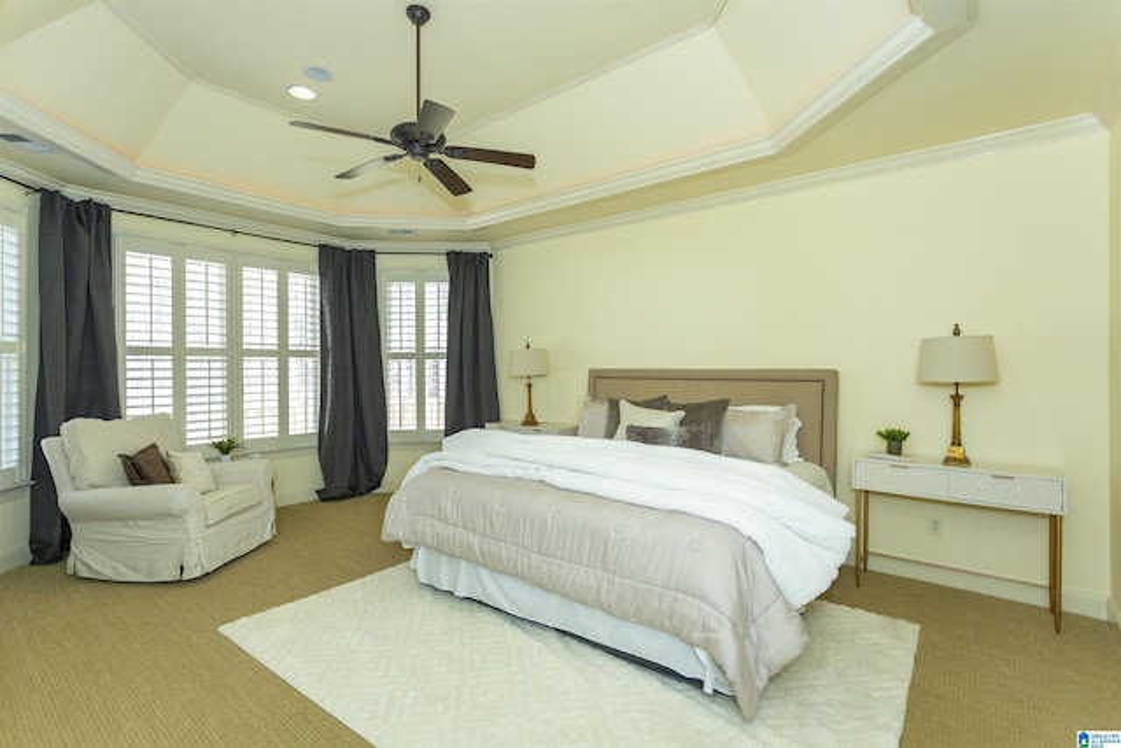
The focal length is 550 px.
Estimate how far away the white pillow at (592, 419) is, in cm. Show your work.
Endpoints: (589, 395), (589, 437)
True size: about 34.7 cm
Size in the image = 437 - 395 = 42 px
Distance = focal length * true size / size in the image = 550 * 34.7 / 42 = 454.4 cm
